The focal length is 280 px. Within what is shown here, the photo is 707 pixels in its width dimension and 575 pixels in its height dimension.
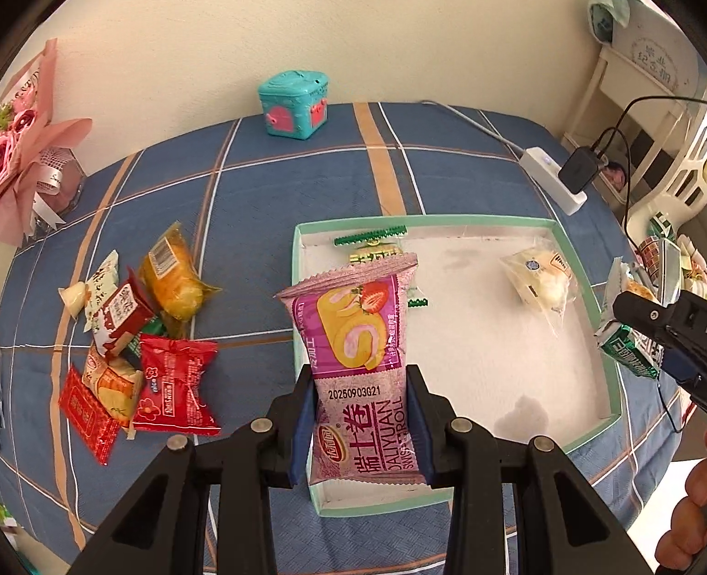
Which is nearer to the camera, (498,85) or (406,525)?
(406,525)

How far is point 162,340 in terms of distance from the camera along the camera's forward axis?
189mm

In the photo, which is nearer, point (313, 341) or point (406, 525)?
point (313, 341)

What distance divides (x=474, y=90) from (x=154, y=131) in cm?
59.2

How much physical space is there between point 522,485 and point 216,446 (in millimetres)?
93

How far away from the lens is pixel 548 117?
437mm

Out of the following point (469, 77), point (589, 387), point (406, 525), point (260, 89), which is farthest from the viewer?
point (469, 77)

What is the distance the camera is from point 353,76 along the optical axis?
0.371 meters

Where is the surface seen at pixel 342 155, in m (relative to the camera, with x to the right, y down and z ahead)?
(-0.014, -0.166, 0.328)

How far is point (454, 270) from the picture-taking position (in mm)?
256

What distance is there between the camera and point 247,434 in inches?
2.80

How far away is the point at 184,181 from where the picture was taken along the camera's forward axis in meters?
0.314

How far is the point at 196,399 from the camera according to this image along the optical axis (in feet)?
0.569

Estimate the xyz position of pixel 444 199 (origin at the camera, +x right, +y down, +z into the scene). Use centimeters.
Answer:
(10.3, -10.1, 29.9)

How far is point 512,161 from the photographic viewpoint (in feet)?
1.160

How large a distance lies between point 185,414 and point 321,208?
0.755ft

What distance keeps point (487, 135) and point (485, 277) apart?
29.4 centimetres

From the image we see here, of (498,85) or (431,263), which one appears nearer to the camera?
(431,263)

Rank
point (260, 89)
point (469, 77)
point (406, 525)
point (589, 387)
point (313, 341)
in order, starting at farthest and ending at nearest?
point (469, 77), point (260, 89), point (589, 387), point (406, 525), point (313, 341)

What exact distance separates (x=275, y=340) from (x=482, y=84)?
1.792 ft

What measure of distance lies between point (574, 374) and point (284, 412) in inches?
10.82

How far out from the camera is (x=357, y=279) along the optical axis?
0.118m

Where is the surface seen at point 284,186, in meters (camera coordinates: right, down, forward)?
(-0.078, -0.115, 0.301)
